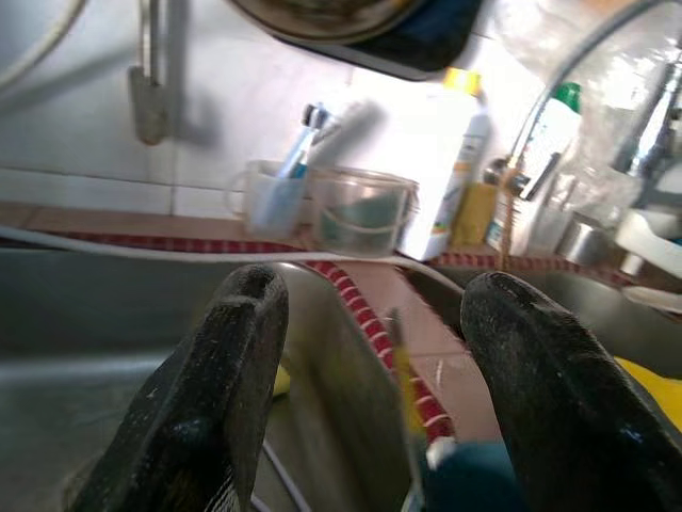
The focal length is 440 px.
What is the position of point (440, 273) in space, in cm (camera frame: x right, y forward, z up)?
(12.9, 58.1, -2.9)

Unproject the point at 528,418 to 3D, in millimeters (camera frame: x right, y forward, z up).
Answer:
(32, 75, -29)

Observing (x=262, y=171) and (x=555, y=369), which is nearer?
(x=555, y=369)

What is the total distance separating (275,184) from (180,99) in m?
0.132

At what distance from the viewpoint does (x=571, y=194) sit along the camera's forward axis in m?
0.610

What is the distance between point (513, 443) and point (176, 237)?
0.436 metres

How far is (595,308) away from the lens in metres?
0.668

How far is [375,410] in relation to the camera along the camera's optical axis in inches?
14.27

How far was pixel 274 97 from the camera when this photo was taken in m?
0.486

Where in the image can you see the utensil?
(401,372)

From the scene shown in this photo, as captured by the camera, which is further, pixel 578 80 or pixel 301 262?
pixel 578 80

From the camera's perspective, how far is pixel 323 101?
507mm

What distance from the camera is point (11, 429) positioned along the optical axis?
0.387m

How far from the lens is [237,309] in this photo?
0.244 ft

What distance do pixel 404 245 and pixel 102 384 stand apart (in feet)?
1.223

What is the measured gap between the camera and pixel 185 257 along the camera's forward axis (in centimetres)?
43.4

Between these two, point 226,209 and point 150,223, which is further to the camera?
point 226,209

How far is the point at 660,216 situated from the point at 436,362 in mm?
585
